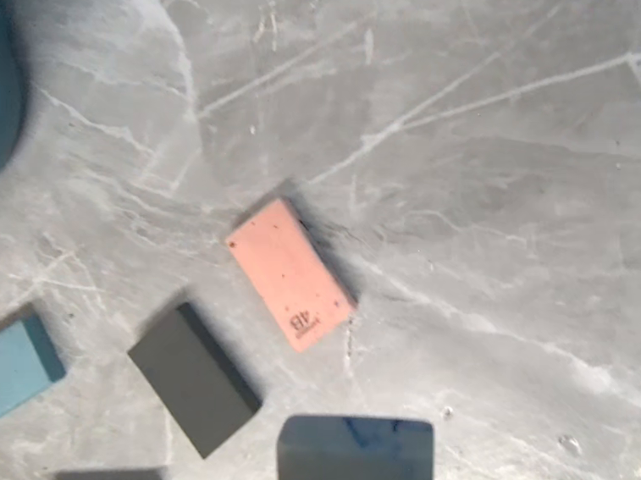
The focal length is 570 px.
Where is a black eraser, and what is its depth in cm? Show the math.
Pixel: (182, 360)
Opposite edges: (154, 322), (233, 433)
Span in pixels = √((233 - 154)² + (433 - 322)²) = 136 px
True span ≈ 4.5 cm
Distance = focal length · true span / span in pixels = 570 · 4.5 / 136 = 18.9 cm
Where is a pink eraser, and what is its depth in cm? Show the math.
Pixel: (272, 247)
Opposite edges: (253, 217), (328, 332)
Span in pixels = √((328 - 253)² + (332 - 217)²) = 137 px
True span ≈ 4.4 cm
Distance = focal length · true span / span in pixels = 570 · 4.4 / 137 = 18.3 cm
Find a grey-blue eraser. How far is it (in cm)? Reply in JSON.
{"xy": [13, 367], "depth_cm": 20.5}
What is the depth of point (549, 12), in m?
0.192
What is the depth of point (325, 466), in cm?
8.8
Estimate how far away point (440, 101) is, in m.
0.196
